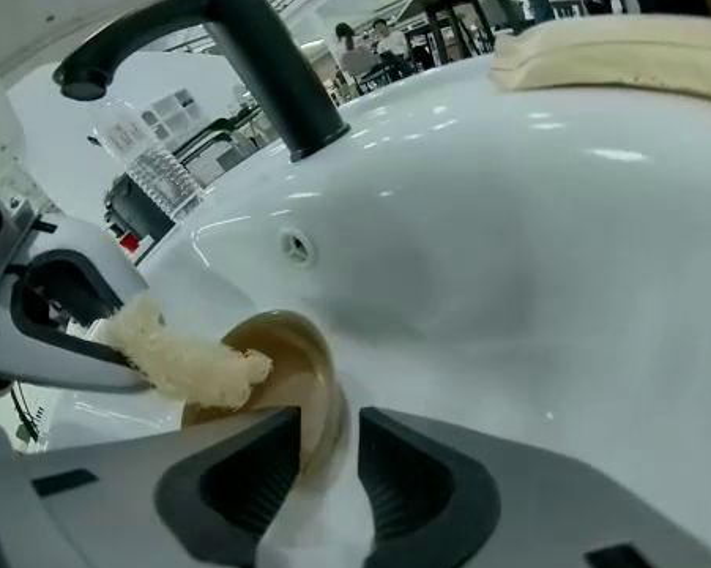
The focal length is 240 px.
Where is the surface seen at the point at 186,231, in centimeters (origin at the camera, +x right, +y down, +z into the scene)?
(-18.9, -6.2, 22.6)

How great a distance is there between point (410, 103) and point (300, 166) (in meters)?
0.07

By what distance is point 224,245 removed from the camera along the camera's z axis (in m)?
0.18

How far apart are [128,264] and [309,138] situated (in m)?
0.13

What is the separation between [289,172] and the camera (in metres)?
0.14

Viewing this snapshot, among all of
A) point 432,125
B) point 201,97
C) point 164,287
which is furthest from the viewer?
point 201,97

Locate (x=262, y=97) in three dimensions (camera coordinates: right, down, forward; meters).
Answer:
(-0.052, -0.111, 0.112)

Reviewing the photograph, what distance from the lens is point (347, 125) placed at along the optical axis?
13.3 centimetres

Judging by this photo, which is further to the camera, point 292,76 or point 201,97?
point 201,97

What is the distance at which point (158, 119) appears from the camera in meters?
2.30

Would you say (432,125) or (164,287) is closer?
(432,125)

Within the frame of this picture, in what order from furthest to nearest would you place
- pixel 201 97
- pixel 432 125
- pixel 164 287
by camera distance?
pixel 201 97
pixel 164 287
pixel 432 125

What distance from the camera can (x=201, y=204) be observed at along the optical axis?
0.27 m

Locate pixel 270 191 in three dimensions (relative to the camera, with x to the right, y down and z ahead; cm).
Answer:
(-5.5, -6.1, 14.4)

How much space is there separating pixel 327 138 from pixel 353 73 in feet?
10.65

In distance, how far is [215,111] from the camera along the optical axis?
9.881ft

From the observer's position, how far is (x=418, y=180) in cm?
9.2

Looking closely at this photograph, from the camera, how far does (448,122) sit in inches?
3.39

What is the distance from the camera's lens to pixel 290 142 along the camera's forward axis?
5.20 inches

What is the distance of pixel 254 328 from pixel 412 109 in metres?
0.16

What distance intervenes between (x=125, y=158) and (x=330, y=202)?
311 millimetres

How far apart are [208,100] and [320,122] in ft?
15.28
